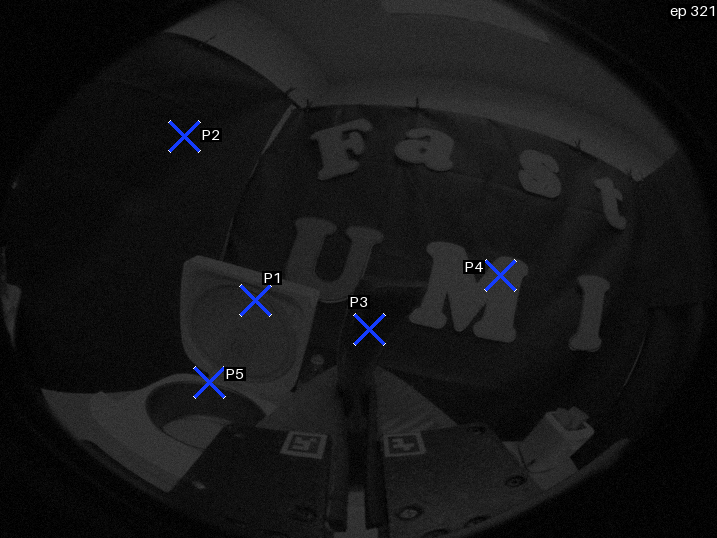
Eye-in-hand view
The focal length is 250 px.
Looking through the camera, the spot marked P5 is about 32 centimetres away.
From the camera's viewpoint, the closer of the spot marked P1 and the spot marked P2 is the spot marked P1.
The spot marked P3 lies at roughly 10 centimetres from the camera.
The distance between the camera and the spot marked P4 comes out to 65 centimetres.
